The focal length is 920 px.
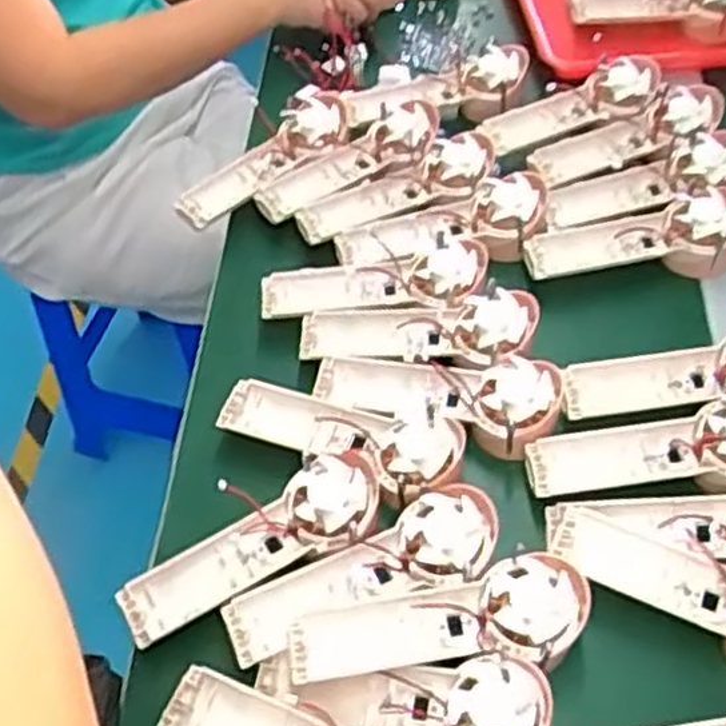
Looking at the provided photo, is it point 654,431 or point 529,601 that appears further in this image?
point 654,431

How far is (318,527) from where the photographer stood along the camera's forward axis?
23.45 inches

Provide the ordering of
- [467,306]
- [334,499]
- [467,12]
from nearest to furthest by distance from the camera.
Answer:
[334,499], [467,306], [467,12]

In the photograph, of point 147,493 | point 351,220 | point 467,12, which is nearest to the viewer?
point 351,220

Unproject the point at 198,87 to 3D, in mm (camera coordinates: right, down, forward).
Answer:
(-192, -321, 1076)

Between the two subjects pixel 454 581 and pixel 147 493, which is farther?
pixel 147 493

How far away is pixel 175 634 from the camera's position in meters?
0.58

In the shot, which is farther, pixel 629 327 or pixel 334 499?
pixel 629 327

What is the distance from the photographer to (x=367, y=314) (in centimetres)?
71.0

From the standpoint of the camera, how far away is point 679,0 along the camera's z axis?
38.18 inches

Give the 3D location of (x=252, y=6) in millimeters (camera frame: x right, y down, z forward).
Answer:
(-110, -357, 922)

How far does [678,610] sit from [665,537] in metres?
0.05

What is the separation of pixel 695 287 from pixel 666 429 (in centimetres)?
16.7

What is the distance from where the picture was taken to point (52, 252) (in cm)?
107.1

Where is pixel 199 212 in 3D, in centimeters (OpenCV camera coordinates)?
(-14.0, -12.8, 79.3)

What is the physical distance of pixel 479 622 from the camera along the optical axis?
0.55 m

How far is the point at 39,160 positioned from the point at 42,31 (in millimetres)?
218

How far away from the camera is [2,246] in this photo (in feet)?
3.58

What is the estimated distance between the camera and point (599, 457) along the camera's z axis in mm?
622

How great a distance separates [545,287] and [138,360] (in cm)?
84.1

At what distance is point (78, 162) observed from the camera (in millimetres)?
1046

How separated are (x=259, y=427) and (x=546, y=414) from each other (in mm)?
203

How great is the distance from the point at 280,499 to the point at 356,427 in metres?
0.07
